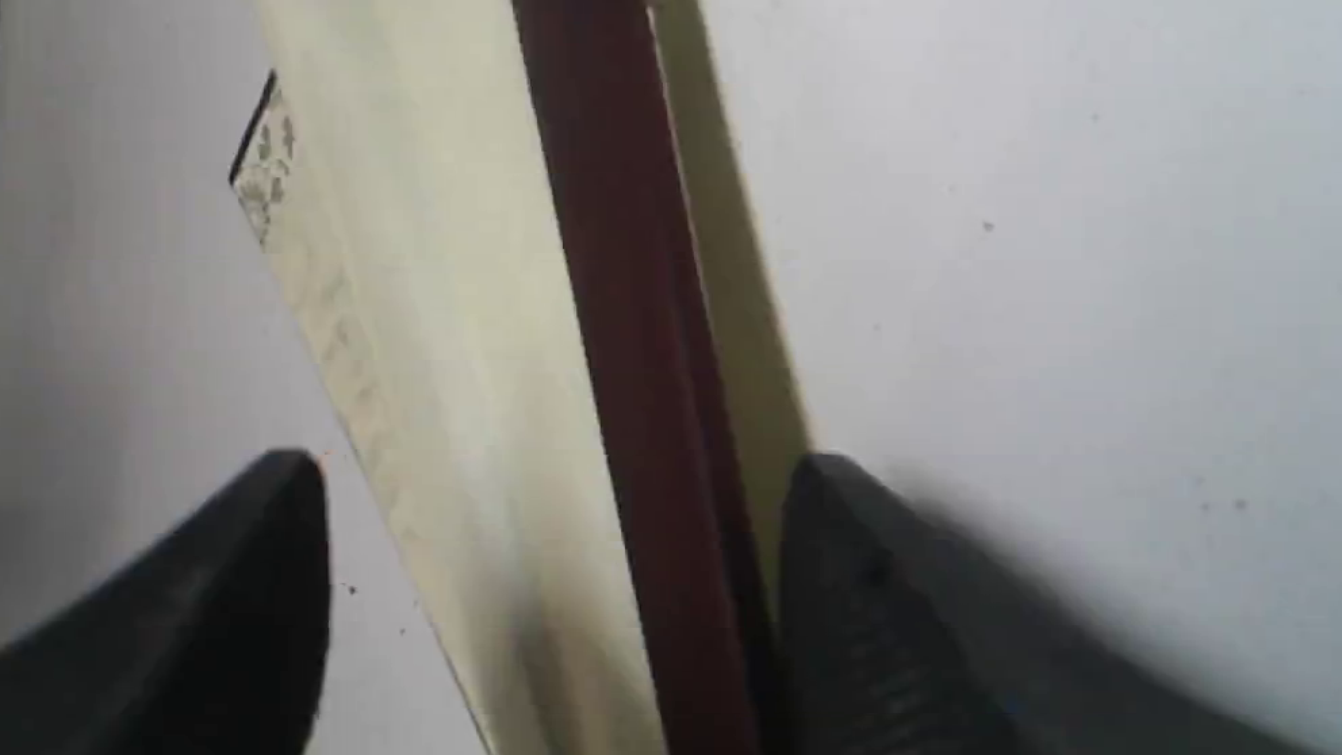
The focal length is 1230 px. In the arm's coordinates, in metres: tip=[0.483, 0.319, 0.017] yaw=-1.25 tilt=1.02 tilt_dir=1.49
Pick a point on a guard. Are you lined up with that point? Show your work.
Guard: at (595, 165)
Spot straight below the gripper: (698, 520)
Error right in the image ≈ -0.017 m
Error up in the image ≈ 0.038 m
Image right, in the arm's axes = (cos(yaw), sin(yaw)) = (cos(-1.25), sin(-1.25)) = (0.315, -0.949)
Image up, in the arm's axes = (-sin(yaw), cos(yaw)) = (0.949, 0.315)
Move = error right * image right + error up * image up = -0.017 * (0.315, -0.949) + 0.038 * (0.949, 0.315) = (0.031, 0.028) m
New position = tip + move = (0.483, 0.319) + (0.031, 0.028) = (0.514, 0.347) m
Distance to move = sqrt(0.031^2 + 0.028^2) = 0.042 m
Lined up (within 0.02 m)? 0.042 >= 0.02, so no
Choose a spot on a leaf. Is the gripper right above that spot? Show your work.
Leaf: at (433, 232)
Spot straight below the gripper: (698, 520)
Error right in the image ≈ -0.064 m
Error up in the image ≈ 0.030 m
Image right, in the arm's axes = (cos(yaw), sin(yaw)) = (cos(-1.25), sin(-1.25)) = (0.315, -0.949)
Image up, in the arm's axes = (-sin(yaw), cos(yaw)) = (0.949, 0.315)
Move = error right * image right + error up * image up = -0.064 * (0.315, -0.949) + 0.030 * (0.949, 0.315) = (0.008, 0.070) m
New position = tip + move = (0.483, 0.319) + (0.008, 0.070) = (0.491, 0.389) m
Distance to move = sqrt(0.008^2 + 0.070^2) = 0.070 m
Lined up (within 0.02 m)? 0.070 >= 0.02, so no
